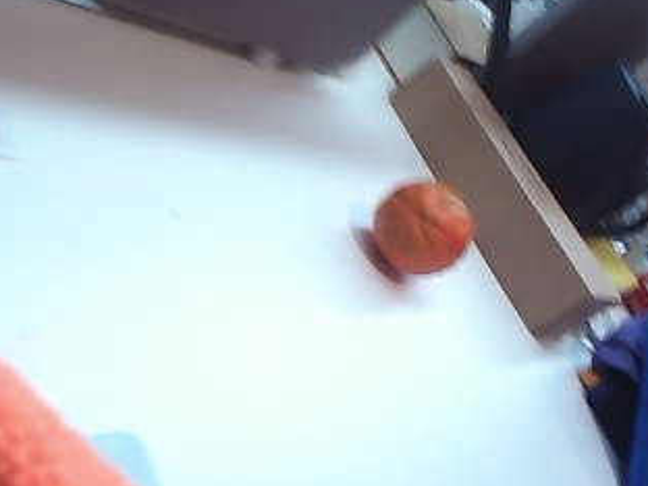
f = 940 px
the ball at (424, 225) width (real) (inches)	3.0
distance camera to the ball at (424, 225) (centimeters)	71.2
